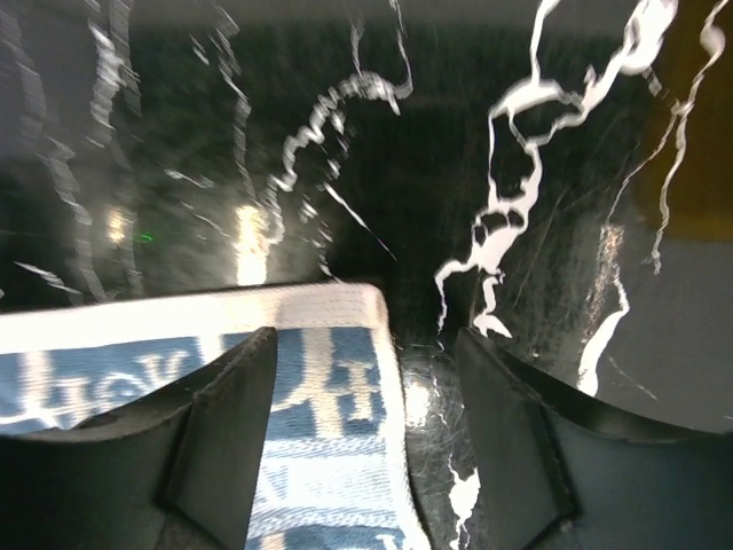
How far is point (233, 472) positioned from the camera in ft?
0.335

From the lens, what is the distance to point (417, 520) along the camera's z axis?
178 millimetres

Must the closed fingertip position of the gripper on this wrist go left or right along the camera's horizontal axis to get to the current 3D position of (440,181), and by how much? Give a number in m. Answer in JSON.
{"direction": "right", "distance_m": 0.023}

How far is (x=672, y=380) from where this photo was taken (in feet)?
0.495

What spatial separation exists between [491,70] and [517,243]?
5.2 cm

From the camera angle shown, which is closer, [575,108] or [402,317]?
[575,108]

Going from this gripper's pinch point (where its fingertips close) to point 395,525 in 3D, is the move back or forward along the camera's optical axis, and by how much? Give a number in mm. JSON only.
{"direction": "forward", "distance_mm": 31}

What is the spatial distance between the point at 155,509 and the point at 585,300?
0.434 ft

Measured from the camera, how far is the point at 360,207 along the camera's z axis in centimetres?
14.4

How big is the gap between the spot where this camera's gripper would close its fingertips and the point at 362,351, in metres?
0.011

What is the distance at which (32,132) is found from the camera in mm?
147

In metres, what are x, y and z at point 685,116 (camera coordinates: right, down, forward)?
(0.090, -0.047, 0.127)

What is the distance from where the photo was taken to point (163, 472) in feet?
0.225

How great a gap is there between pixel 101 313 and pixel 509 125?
155 millimetres

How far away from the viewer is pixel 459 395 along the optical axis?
16.1 centimetres

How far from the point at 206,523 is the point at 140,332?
99 millimetres

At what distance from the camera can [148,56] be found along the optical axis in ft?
0.446

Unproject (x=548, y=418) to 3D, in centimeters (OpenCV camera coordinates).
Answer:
(3.0, 2.4, 7.7)

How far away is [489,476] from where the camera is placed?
0.112 m

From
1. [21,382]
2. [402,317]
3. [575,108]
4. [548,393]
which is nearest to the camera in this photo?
[548,393]

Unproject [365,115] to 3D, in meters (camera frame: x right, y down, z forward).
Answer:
(-0.002, -0.050, 0.135)

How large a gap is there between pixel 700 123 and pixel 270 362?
14.5 cm

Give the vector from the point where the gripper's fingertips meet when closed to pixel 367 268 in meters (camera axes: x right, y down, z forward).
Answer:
(0.000, -0.023, 0.000)

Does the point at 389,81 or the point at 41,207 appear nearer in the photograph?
the point at 389,81

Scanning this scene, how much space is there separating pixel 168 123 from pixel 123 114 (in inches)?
0.60

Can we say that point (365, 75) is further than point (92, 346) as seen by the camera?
No

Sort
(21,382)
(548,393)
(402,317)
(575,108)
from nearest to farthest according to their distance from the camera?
(548,393) < (575,108) < (402,317) < (21,382)
